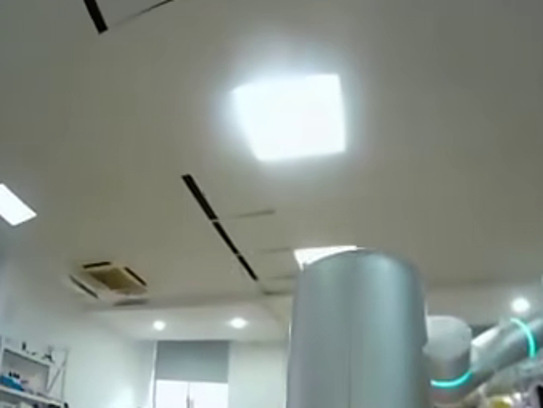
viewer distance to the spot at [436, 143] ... 2.09m.
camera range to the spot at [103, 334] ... 4.70m.
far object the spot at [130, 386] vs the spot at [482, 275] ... The spot at [130, 386].
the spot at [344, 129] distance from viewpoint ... 2.00m.
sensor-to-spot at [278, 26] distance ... 1.62m.
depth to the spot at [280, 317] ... 4.53m.
